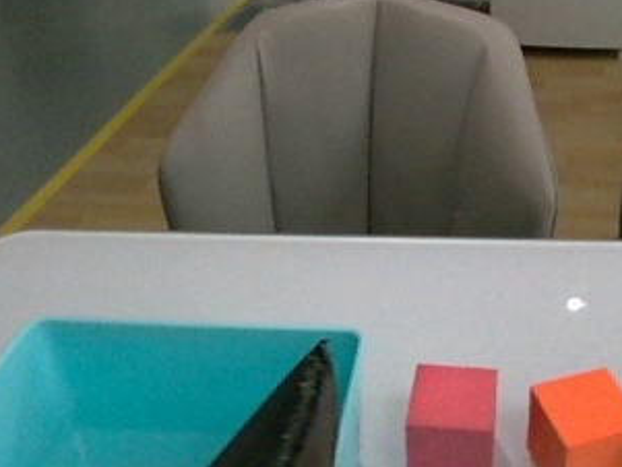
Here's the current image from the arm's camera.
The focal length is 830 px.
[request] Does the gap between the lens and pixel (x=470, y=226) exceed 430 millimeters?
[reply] Yes
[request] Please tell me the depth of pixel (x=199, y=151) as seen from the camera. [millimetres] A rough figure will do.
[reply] About 1053 millimeters
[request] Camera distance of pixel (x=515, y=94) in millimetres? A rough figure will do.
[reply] About 975 millimeters
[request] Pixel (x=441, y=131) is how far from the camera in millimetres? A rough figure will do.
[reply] About 1032 millimeters
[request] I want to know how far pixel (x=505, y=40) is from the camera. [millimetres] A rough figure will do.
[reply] About 1003 millimeters
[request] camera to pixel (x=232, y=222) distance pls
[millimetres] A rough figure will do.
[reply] About 1094 millimeters
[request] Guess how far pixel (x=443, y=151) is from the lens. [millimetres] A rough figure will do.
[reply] About 1041 millimeters
